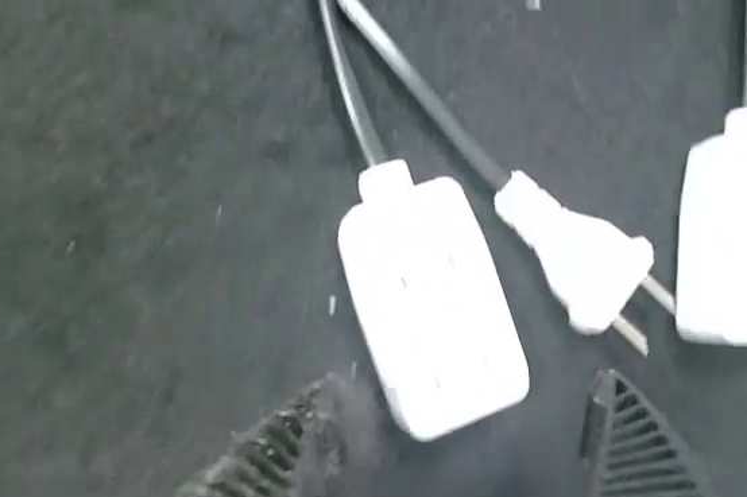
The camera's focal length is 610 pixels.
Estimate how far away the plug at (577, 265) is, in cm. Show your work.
Real size ≈ 2.3 cm
Edges: (558, 301), (602, 220)
Size in the image = √((602 − 558)² + (301 − 220)²) = 92 px
Distance = focal length × real size / size in the image = 610 × 2.3 / 92 = 15.2 cm
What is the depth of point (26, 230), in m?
0.13
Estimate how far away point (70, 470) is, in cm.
13.9
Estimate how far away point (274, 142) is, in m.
0.14
